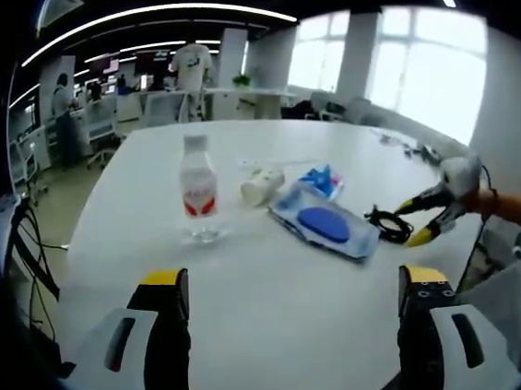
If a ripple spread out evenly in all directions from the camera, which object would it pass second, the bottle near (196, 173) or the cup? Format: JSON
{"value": "the cup"}

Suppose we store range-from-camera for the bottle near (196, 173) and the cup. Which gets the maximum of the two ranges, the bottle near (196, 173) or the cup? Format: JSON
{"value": "the cup"}

